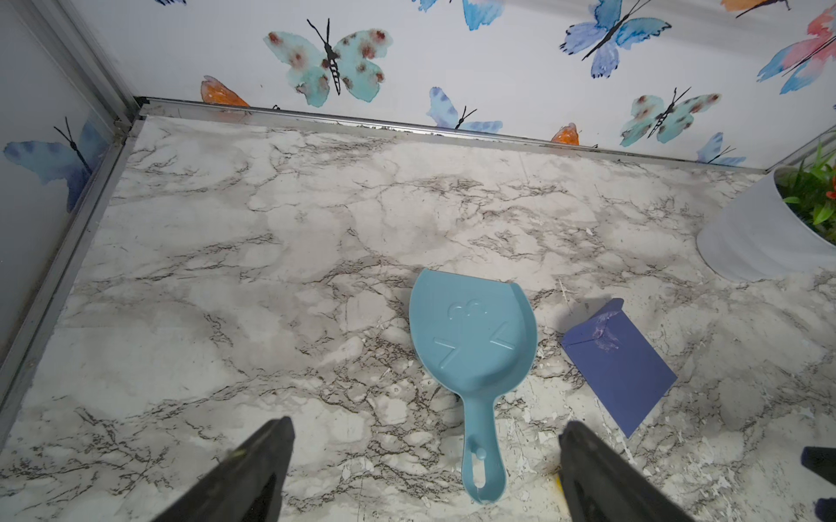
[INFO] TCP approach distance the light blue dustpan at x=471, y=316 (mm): 206
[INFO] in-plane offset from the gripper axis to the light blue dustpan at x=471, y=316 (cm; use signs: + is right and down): 5.6, 10.7
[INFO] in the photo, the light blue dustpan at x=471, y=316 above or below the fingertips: above
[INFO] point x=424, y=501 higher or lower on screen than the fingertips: lower
